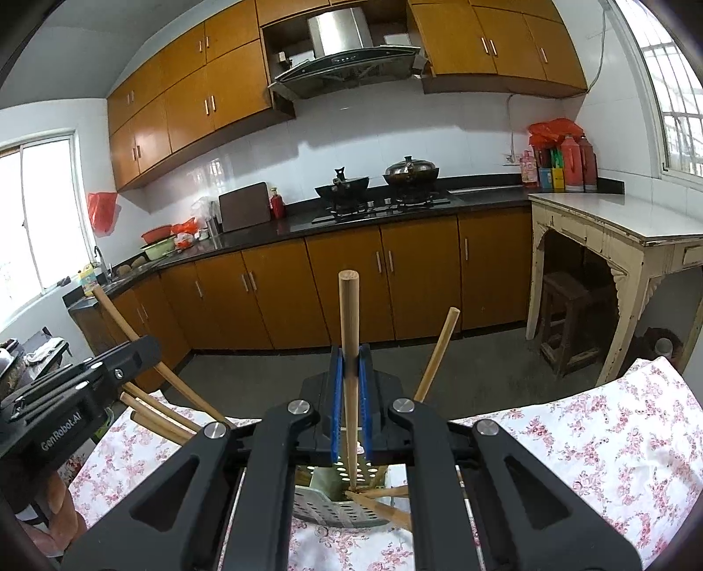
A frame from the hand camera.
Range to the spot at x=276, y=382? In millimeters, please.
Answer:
1414 mm.
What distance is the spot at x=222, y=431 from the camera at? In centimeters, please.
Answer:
6.7 cm.
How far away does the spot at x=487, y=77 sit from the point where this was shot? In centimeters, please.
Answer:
104.1 cm.
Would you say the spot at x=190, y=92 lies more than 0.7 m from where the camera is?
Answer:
Yes.
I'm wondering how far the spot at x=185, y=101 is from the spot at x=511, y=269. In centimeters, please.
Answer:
222.7 cm.
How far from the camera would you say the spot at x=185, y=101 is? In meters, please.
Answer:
1.222 m.
